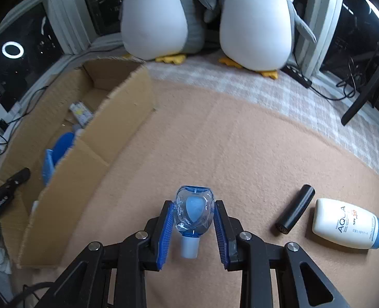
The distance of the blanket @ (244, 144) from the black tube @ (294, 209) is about 8 cm.
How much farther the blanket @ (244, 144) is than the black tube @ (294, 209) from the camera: 5 cm.
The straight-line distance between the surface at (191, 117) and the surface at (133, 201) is 11 cm.
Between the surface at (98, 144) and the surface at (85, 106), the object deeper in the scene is the surface at (85, 106).
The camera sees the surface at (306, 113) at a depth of 19 cm.
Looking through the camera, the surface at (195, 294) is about 10 cm away.
